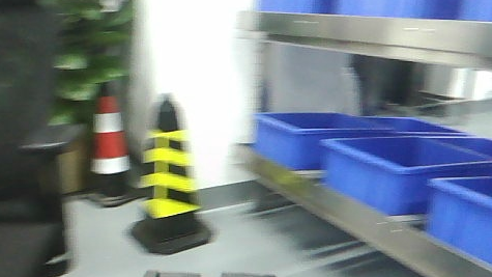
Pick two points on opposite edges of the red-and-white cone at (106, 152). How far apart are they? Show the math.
Actual span: about 52.9 cm
Opposite edges: (99, 97), (114, 205)
Span in pixels = sqrt((114 - 99)^2 + (205 - 97)^2) = 109 px
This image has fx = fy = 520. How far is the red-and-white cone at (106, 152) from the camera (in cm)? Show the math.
Distance = focal length * actual span / span in pixels = 520 * 52.9 / 109 = 252.4 cm
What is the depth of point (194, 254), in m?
2.102
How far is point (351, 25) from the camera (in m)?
1.513
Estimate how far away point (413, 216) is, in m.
1.547
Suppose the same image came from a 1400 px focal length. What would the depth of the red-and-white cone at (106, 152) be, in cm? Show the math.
Distance = focal length * actual span / span in pixels = 1400 * 52.9 / 109 = 679.4 cm
